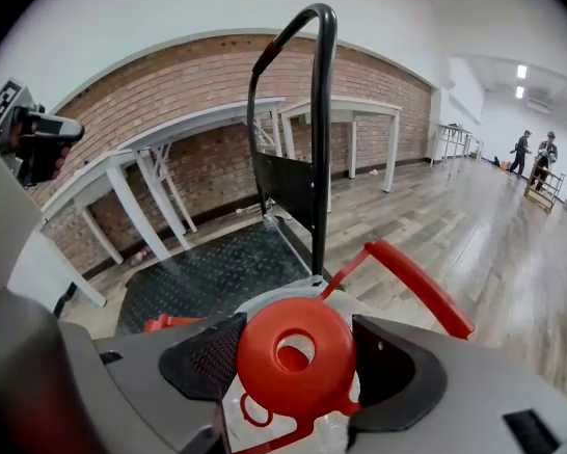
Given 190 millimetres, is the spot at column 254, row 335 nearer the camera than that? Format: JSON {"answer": true}
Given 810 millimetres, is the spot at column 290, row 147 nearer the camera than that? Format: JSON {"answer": false}
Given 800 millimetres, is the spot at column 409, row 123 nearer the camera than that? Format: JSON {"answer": false}
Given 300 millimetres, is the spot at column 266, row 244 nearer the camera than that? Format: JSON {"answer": false}
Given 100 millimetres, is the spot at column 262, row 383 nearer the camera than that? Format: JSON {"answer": true}
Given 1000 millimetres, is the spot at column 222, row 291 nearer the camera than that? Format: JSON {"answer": true}
